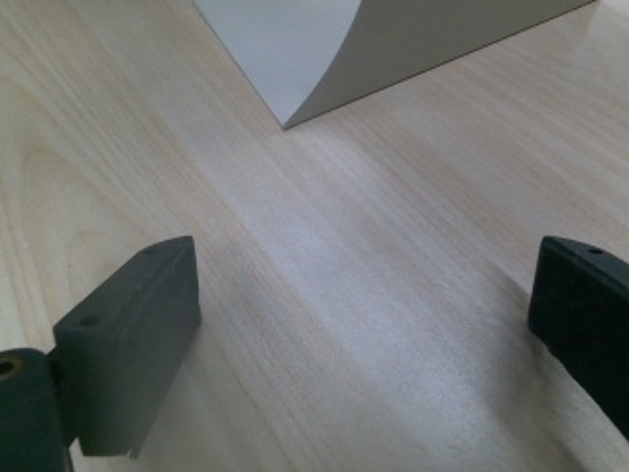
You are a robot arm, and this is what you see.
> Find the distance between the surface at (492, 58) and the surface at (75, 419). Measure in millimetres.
156
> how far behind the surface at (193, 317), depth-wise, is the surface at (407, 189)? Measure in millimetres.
24
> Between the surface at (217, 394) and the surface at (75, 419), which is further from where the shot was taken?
surface at (217, 394)
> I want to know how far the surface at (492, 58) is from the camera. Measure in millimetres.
147
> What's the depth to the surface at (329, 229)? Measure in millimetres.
116
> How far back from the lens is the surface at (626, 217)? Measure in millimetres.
115
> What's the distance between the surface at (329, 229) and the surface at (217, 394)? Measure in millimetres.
50
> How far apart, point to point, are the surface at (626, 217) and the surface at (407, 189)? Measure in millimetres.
60
